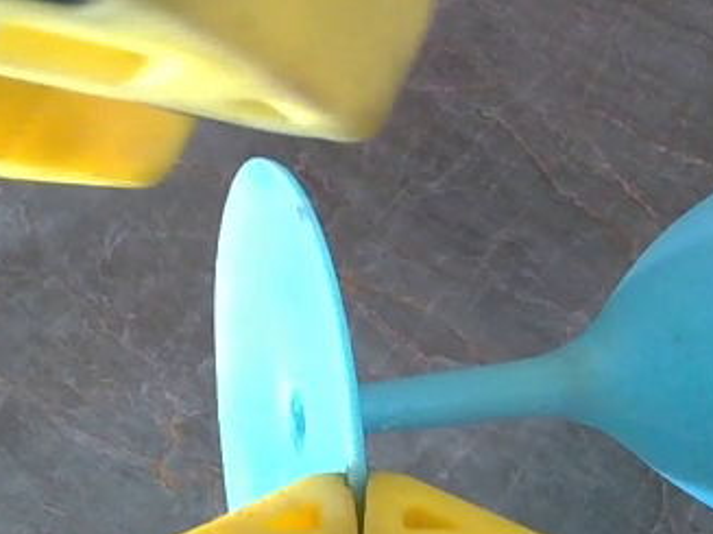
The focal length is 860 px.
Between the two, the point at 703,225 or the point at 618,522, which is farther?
the point at 618,522

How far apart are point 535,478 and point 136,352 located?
6.39 inches

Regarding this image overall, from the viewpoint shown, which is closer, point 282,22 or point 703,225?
point 282,22

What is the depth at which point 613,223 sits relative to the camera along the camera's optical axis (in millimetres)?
355

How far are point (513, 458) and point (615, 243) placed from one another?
0.099m

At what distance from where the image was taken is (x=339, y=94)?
0.212ft

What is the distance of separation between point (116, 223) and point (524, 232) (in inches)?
6.81

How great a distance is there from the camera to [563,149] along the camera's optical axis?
368 mm

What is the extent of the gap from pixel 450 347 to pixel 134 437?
0.127 m

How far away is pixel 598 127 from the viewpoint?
14.60 inches

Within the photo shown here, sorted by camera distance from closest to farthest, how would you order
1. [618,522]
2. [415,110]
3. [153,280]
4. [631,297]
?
[631,297]
[618,522]
[153,280]
[415,110]

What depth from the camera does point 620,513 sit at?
0.316m

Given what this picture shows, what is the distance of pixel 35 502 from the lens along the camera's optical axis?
32.7 centimetres

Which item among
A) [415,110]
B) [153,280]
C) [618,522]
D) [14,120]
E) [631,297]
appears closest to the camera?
[14,120]

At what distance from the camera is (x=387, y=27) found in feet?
0.221

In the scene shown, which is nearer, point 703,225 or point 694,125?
point 703,225

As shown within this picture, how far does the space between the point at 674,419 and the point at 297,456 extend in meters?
0.059

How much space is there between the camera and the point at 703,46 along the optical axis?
38.3 centimetres

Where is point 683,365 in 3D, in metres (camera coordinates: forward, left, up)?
(0.133, -0.051, -0.015)

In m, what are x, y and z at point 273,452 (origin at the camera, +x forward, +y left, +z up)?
(0.141, 0.013, -0.030)

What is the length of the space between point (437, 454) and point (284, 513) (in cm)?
25.0

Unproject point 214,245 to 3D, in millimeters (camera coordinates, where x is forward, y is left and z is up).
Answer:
(359, 59, 10)

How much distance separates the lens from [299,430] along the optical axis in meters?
0.130
